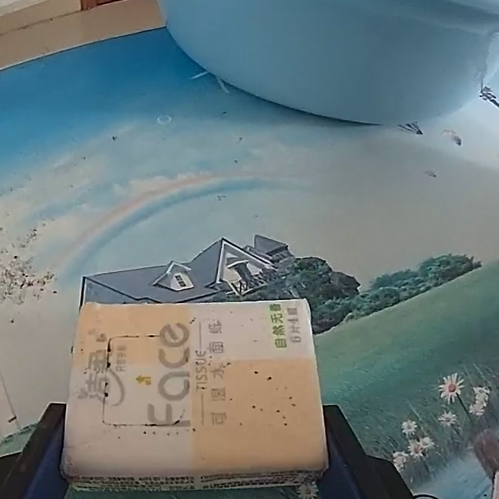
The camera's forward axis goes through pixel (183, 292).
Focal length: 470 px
Q: Tell me the coordinates of the tissue pack in the camera's frame of reference, where the axes are x right, y down, z forward, in millimeters.
A: [1, 23, 108]
